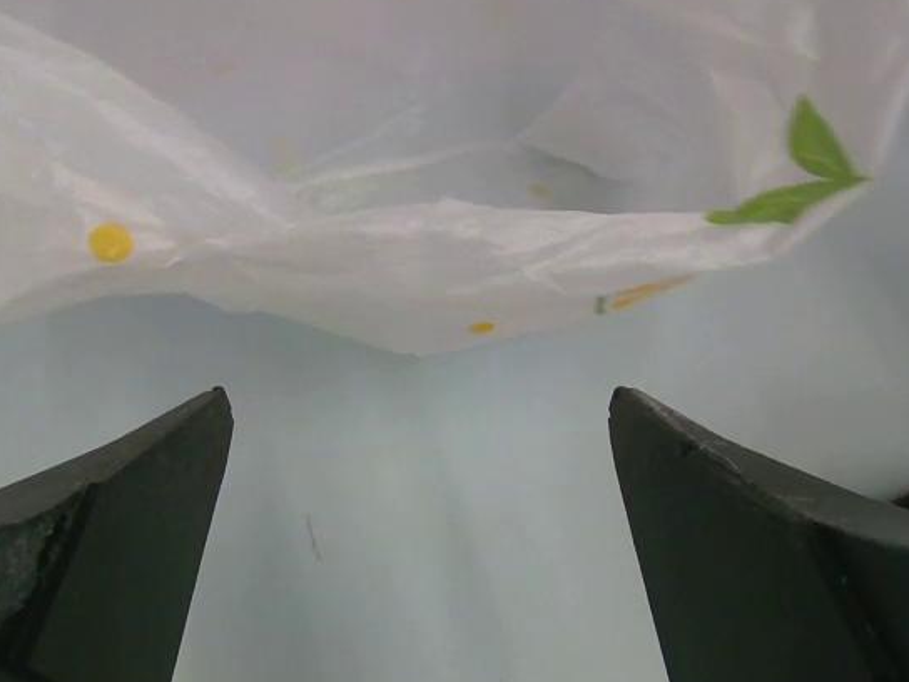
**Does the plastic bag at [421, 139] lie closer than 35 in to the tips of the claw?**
yes

